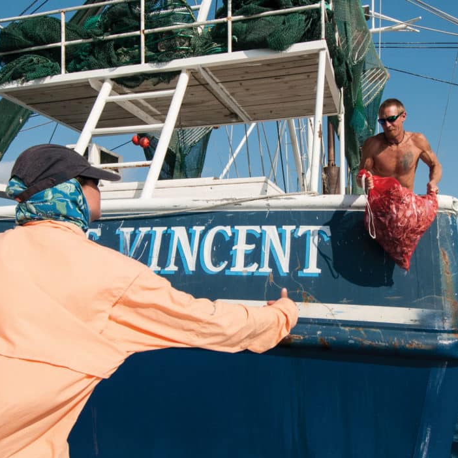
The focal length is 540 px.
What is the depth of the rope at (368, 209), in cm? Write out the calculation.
Edges: (365, 170), (373, 239)
Real span ≈ 37.4 cm
Span in pixels = sqrt((373 - 365)^2 + (239 - 170)^2) = 69 px
Depth = focal length * real span / span in pixels = 540 * 37.4 / 69 = 292.7 cm
